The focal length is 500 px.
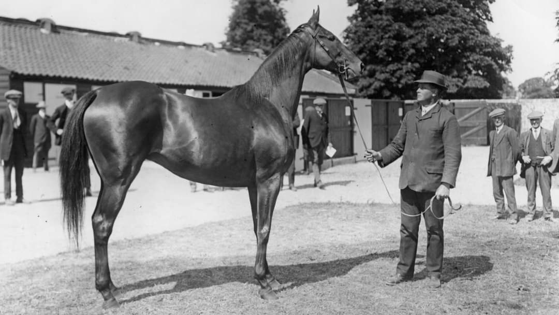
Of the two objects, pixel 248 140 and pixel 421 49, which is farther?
pixel 421 49

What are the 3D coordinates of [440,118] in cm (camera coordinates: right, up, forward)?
(161, 39, 502)

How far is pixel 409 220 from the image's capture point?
5262 millimetres

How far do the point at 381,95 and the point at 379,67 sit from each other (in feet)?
7.39

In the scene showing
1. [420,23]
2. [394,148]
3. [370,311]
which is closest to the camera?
[370,311]

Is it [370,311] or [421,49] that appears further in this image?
[421,49]

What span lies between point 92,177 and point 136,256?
1004 cm

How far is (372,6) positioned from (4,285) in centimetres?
3219

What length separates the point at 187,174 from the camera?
478cm

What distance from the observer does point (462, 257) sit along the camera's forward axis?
620 centimetres

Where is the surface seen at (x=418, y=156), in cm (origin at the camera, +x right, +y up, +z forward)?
(140, 1, 507)

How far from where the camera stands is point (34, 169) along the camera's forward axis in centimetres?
1680

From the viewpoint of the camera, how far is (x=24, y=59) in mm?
19422

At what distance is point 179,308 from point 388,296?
1.95 m

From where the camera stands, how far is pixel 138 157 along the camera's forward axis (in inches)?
177

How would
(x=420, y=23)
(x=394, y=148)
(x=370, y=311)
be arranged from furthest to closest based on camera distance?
(x=420, y=23), (x=394, y=148), (x=370, y=311)

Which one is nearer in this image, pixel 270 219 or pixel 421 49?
pixel 270 219

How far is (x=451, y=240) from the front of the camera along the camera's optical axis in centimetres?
713

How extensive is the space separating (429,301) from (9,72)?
17908mm

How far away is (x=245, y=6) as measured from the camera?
38.9 m

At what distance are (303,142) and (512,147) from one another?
575 centimetres

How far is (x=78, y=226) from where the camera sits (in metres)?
5.00

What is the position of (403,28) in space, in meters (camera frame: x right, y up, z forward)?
(8.04, 8.34, 32.50)
